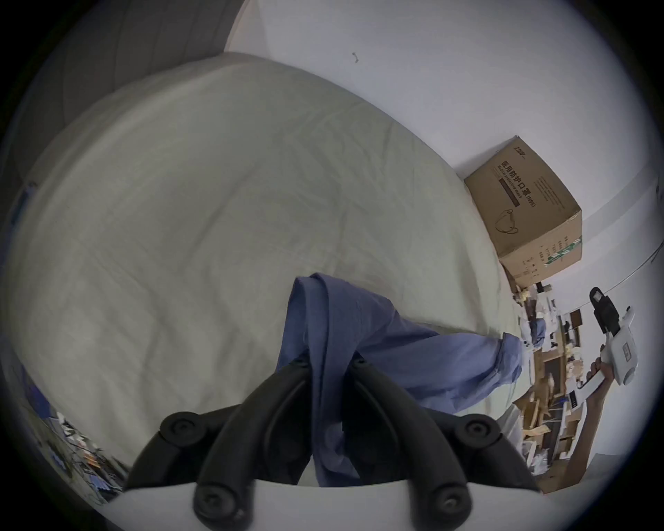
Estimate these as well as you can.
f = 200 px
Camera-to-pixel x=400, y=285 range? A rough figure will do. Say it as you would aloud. Two hundred sixty-two millimetres
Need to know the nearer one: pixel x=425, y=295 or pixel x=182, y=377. Pixel x=182, y=377
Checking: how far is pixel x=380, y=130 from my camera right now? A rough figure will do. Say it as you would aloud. Five hundred twenty-nine millimetres
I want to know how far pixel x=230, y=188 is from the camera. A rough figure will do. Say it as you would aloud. One hundred ninety-five millimetres
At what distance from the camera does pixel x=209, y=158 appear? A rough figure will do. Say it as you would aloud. One hundred ninety-five millimetres
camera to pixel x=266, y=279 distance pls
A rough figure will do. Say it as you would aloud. One hundred seventy-eight millimetres
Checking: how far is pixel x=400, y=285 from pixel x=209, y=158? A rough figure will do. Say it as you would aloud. Three hundred seven millimetres
